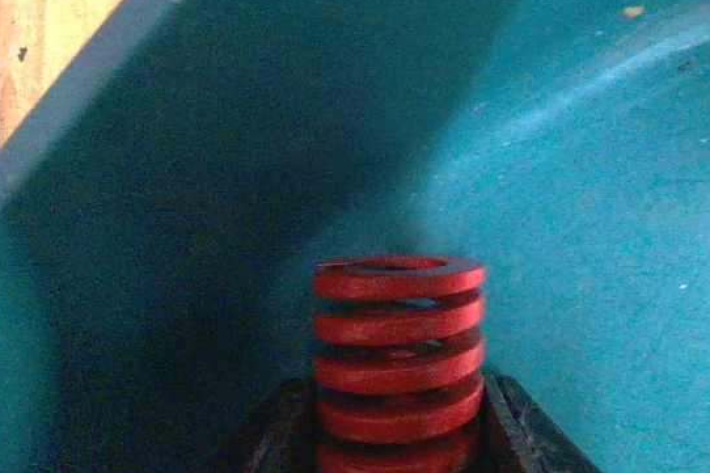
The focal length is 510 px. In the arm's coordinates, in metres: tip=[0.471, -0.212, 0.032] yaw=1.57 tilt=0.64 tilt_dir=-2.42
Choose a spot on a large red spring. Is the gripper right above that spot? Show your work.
Large red spring: pixel (400, 383)
Where the gripper would land: (397, 399)
Gap right in the image: about 0.008 m
Gap up in the image: about 0.008 m
Image right, in the arm's axes = (cos(yaw), sin(yaw)) = (cos(1.57), sin(1.57)) = (0.001, 1.000)
Image up, in the arm's axes = (-sin(yaw), cos(yaw)) = (-1.000, 0.001)
Move = gap right * image right + gap up * image up = 0.008 * (0.001, 1.000) + 0.008 * (-1.000, 0.001) = (-0.008, 0.008) m
New position = tip + move = (0.471, -0.212) + (-0.008, 0.008) = (0.463, -0.204) m
Length of the move = sqrt((-0.008)^2 + 0.008^2) = 0.011 m
Lined up (within 0.02 m)? 0.011 < 0.02, so yes
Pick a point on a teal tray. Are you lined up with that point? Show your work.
Teal tray: pixel (596, 160)
Where the gripper would land: (397, 399)
Gap right in the image: about 0.034 m
Gap up in the image: about 0.043 m
Image right, in the arm's axes = (cos(yaw), sin(yaw)) = (cos(1.57), sin(1.57)) = (0.001, 1.000)
Image up, in the arm's axes = (-sin(yaw), cos(yaw)) = (-1.000, 0.001)
Move = gap right * image right + gap up * image up = 0.034 * (0.001, 1.000) + 0.043 * (-1.000, 0.001) = (-0.043, 0.034) m
New position = tip + move = (0.471, -0.212) + (-0.043, 0.034) = (0.428, -0.178) m
Length of the move = sqrt((-0.043)^2 + 0.034^2) = 0.055 m
Lined up (within 0.02 m)? 0.055 >= 0.02, so no
